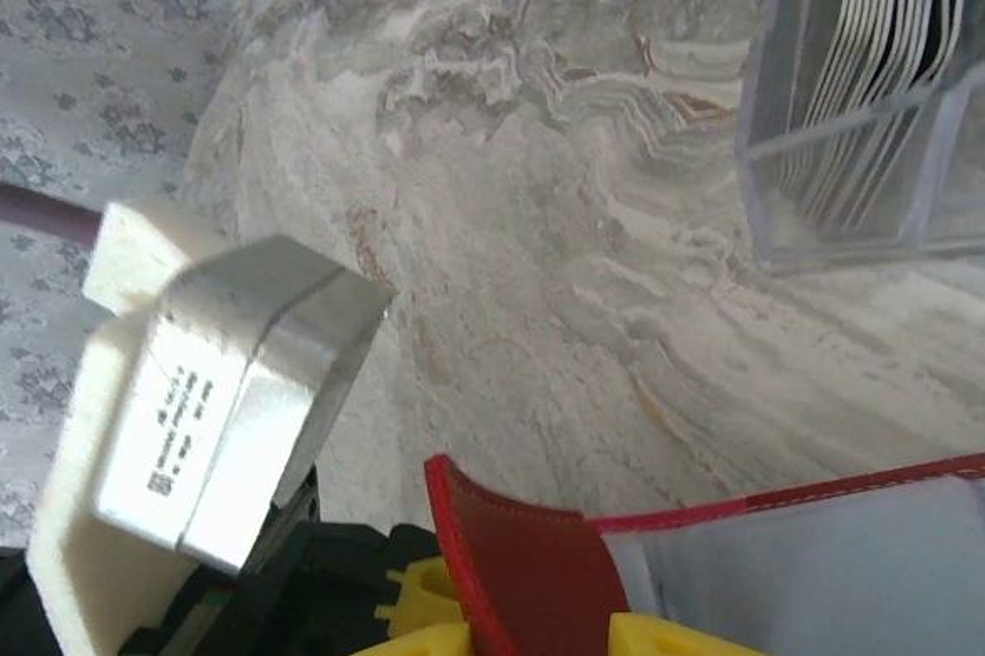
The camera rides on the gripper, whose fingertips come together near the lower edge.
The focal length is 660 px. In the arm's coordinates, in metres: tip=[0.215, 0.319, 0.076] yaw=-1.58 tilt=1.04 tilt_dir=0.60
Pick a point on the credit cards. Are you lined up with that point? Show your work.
Credit cards: at (876, 86)
Where the gripper would land, going straight down: (542, 649)
Gap right in the image ≈ 0.055 m
Gap up in the image ≈ 0.071 m
Image right, in the arm's axes = (cos(yaw), sin(yaw)) = (cos(-1.58), sin(-1.58)) = (-0.009, -1.000)
Image up, in the arm's axes = (-sin(yaw), cos(yaw)) = (1.000, -0.009)
Move = gap right × image right + gap up × image up = 0.055 × (-0.009, -1.000) + 0.071 × (1.000, -0.009) = (0.071, -0.056) m
Target = tip + move = (0.215, 0.319) + (0.071, -0.056) = (0.286, 0.263) m
Distance to move = √(0.071² + (-0.056)²) = 0.090 m
Lined up (within 0.02 m)? 0.090 ≥ 0.02, so no
